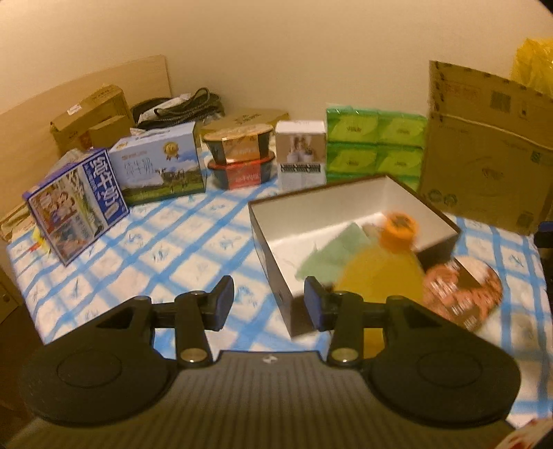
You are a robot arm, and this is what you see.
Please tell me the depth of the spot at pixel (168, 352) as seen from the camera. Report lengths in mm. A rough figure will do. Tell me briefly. Depth: 361 mm.
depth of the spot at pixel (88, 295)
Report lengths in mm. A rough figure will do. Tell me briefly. 460 mm, roughly.
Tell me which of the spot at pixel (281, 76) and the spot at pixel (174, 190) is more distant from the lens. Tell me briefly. Looks like the spot at pixel (281, 76).
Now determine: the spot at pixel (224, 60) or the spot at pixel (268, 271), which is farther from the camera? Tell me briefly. The spot at pixel (224, 60) is further.
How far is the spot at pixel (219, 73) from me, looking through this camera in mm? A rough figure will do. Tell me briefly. That's 1322 mm.
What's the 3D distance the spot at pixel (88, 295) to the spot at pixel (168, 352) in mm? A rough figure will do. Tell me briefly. Best guess: 266 mm.
